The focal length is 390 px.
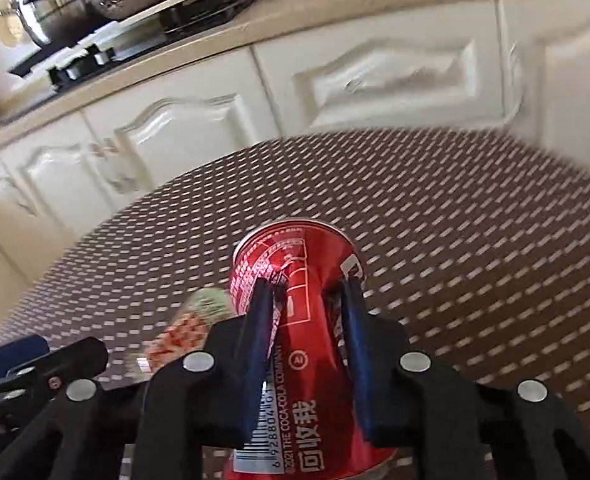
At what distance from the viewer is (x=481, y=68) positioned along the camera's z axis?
20.73 inches

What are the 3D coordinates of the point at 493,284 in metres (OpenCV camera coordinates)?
(0.105, 0.026, 0.189)

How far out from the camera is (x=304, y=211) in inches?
11.27

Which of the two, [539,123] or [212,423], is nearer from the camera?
[212,423]

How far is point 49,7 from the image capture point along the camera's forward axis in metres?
0.749

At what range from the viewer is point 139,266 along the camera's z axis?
299mm

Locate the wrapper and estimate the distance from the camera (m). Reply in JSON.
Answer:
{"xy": [185, 329], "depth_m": 0.225}

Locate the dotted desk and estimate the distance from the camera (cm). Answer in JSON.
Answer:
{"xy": [523, 257], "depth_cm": 19.2}

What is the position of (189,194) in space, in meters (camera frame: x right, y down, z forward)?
(-0.101, -0.042, 0.359)

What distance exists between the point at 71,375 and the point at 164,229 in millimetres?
202

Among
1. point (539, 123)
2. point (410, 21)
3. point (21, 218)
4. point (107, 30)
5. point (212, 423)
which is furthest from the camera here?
point (21, 218)

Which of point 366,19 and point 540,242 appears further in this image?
point 366,19

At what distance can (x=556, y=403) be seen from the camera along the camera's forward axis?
6.2 centimetres

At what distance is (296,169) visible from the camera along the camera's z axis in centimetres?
33.0

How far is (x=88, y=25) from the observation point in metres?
0.832

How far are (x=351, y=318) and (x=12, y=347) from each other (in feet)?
0.667

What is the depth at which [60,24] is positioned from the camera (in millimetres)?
790

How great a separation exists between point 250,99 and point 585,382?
627mm

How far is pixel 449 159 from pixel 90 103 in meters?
0.706

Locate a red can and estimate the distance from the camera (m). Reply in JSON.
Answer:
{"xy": [304, 358], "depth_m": 0.104}
